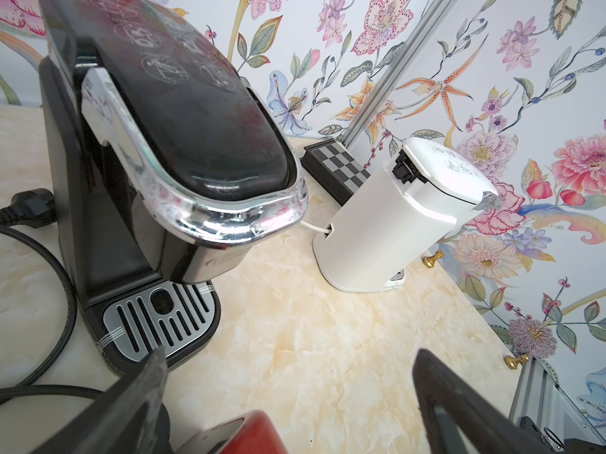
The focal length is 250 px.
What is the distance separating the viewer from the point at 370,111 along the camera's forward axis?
83.0 cm

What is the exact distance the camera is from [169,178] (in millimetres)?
100

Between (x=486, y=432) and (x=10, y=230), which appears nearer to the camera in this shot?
(x=486, y=432)

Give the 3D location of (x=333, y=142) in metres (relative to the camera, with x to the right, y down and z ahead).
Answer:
(0.082, -0.222, 0.710)

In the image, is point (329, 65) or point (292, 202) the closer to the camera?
point (292, 202)

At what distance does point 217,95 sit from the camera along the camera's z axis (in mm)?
139

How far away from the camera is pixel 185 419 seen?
23.8cm

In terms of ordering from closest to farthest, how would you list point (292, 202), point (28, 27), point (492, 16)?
1. point (292, 202)
2. point (28, 27)
3. point (492, 16)

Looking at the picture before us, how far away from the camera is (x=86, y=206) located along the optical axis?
16.4cm

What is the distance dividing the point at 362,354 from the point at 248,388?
0.18 meters

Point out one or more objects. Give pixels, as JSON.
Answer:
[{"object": "red coffee machine", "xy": [242, 431]}]

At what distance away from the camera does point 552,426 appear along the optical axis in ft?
1.69

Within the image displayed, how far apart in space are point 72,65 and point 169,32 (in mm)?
64

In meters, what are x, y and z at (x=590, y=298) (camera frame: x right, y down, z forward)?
(0.599, 0.139, 0.563)

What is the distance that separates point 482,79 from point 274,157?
2.399 ft

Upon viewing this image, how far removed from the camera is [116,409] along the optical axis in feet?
0.21

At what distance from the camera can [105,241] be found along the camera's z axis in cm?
19.7

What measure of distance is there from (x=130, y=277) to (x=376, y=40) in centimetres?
72.8
